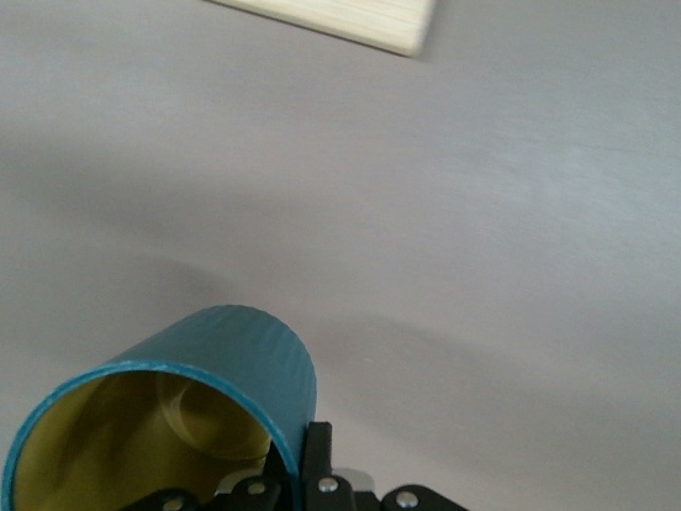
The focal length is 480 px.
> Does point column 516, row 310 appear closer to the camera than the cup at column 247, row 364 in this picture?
nope
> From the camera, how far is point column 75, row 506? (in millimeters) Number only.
152
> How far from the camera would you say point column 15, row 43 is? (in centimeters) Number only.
31
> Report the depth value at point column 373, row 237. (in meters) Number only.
0.31
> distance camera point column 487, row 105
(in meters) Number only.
0.30
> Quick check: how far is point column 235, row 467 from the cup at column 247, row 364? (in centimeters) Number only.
10
